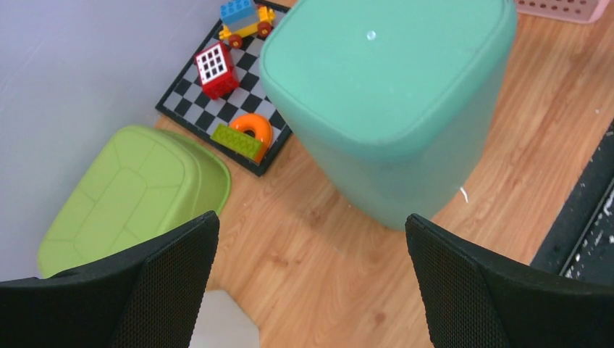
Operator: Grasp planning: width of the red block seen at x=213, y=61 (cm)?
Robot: about 6.8 centimeters
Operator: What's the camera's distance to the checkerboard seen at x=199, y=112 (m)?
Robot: about 0.613 meters
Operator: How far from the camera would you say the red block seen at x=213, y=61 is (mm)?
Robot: about 595 millimeters
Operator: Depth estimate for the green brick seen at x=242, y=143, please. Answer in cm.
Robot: about 52.3 centimeters
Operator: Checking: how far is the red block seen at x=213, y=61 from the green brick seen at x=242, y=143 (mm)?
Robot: about 193 millimeters
